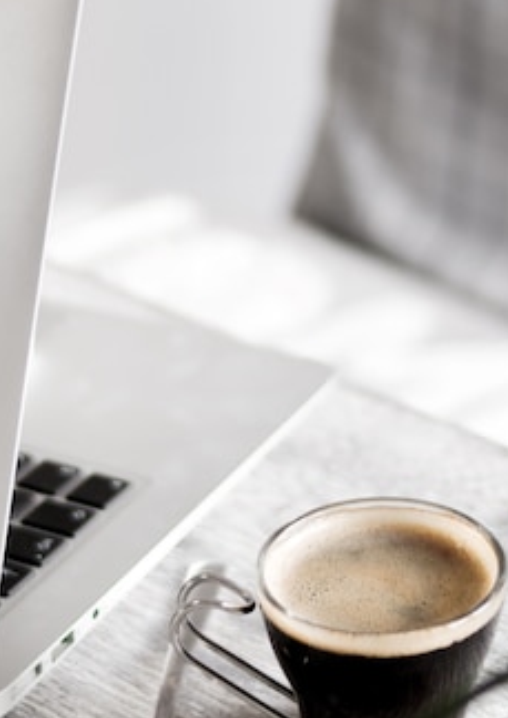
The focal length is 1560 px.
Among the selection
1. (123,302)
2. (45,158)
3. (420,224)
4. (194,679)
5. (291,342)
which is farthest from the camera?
(420,224)

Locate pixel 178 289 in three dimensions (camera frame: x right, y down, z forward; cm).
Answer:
(-6, -5, 114)

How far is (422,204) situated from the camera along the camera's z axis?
4.71 ft

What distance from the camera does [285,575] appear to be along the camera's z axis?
22.7 inches

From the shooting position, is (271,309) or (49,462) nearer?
(49,462)

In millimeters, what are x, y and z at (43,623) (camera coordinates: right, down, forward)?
(-81, 102, 602)

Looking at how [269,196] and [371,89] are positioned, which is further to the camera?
[269,196]

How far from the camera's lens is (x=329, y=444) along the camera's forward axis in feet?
2.68

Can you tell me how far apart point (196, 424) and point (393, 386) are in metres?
0.46

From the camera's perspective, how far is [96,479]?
2.34ft

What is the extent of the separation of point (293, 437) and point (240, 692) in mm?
234

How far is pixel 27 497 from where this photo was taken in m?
0.69

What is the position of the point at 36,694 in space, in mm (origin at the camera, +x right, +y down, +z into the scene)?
(-87, 135, 624)

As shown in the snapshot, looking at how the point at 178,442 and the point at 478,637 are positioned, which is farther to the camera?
the point at 178,442

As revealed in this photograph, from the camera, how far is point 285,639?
1.78 ft

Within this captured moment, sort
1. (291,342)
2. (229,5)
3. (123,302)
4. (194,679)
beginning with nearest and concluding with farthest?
1. (194,679)
2. (123,302)
3. (291,342)
4. (229,5)

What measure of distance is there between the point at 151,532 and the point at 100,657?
57mm

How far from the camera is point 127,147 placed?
1.84m

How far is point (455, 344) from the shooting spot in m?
1.29

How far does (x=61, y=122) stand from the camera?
50 cm

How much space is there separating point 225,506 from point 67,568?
0.44ft

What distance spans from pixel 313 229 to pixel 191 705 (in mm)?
907

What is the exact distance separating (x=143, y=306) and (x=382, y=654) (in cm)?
45
